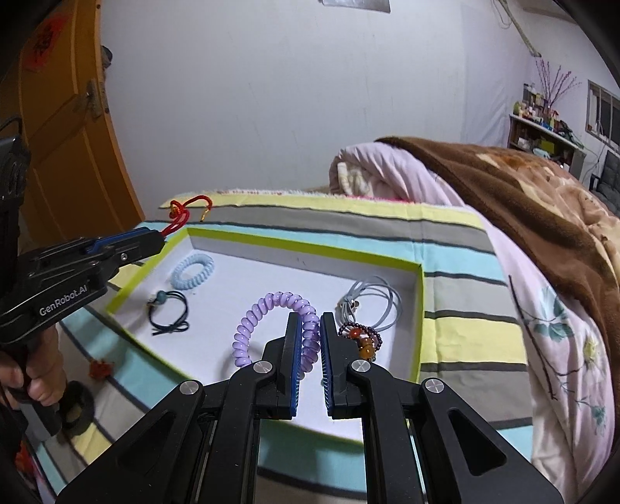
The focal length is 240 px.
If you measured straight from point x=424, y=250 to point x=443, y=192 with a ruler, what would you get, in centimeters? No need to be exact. The straight-line distance between point x=424, y=250 and point x=443, y=192 is 24 centimeters.
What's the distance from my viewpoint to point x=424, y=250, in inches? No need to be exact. Point x=424, y=250 is at a depth of 10 inches.
